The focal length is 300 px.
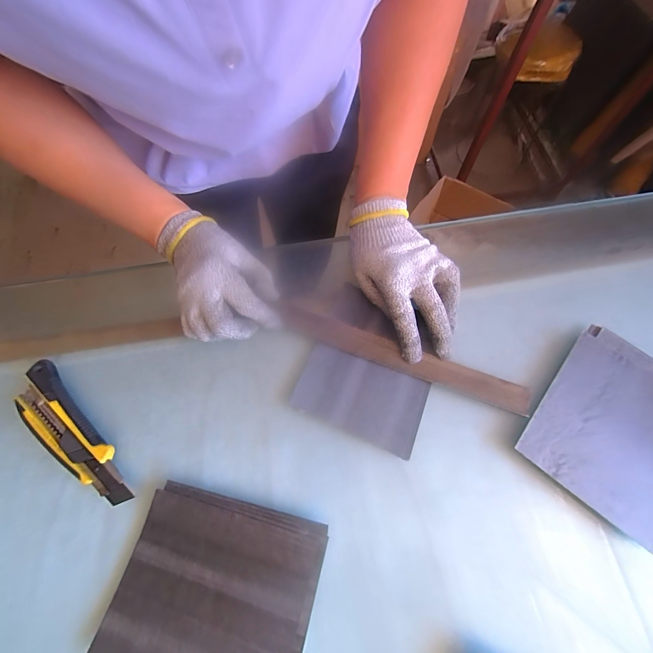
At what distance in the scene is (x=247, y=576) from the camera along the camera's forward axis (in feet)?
0.780

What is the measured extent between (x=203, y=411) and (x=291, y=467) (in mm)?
99

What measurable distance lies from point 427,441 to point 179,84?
0.339 m

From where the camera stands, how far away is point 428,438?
28.5 centimetres

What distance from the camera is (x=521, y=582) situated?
0.256 metres

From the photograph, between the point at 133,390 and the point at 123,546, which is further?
the point at 133,390

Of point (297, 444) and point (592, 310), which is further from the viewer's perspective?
point (592, 310)

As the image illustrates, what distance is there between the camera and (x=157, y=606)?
0.768ft

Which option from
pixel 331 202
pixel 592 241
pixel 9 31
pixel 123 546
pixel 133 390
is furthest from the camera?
pixel 331 202

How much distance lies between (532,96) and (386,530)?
1.994 meters

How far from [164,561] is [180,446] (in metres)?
0.088

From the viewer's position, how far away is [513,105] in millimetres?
1533

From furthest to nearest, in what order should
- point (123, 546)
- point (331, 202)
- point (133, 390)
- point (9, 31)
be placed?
1. point (331, 202)
2. point (133, 390)
3. point (123, 546)
4. point (9, 31)

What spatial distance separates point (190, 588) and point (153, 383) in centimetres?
17.5

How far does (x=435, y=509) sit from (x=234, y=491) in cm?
18.0

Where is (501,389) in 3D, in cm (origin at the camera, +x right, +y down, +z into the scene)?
(16.9, 6.1, 29.1)

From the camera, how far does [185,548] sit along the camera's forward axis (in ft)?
0.806

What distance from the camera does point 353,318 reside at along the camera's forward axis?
0.324 meters

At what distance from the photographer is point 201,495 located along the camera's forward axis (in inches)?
10.03

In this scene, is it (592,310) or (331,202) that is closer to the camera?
(592,310)

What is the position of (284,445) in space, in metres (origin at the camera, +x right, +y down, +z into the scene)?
(-0.039, 0.113, 0.284)

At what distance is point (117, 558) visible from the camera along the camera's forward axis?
0.252 m

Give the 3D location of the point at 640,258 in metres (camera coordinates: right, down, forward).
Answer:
(0.358, -0.078, 0.342)
